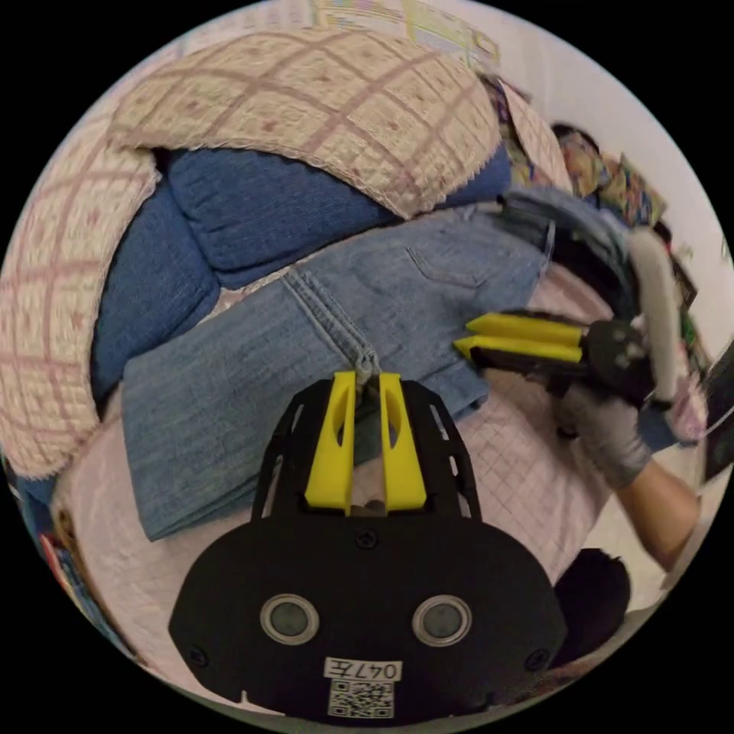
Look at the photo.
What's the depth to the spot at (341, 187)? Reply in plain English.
From the lens, the spot at (341, 187) is about 296 mm away.
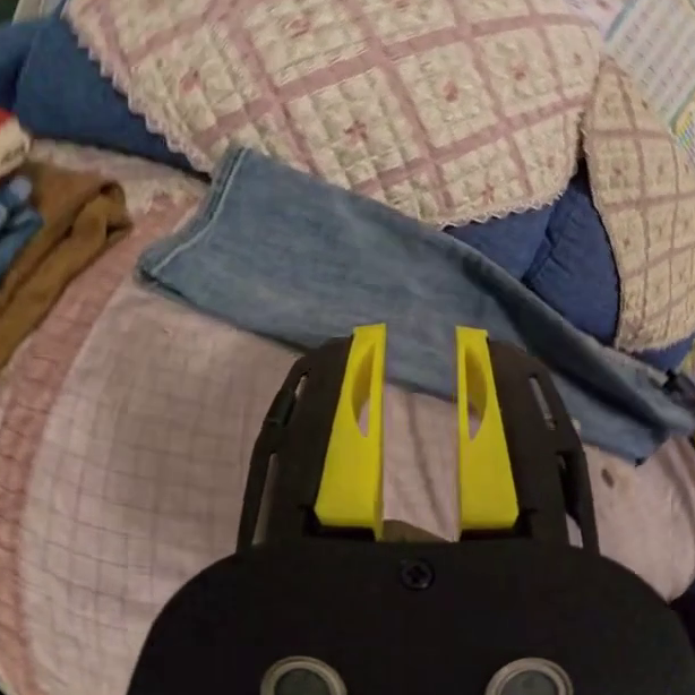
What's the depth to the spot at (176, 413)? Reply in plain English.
From the lens, the spot at (176, 413) is about 236 mm away.
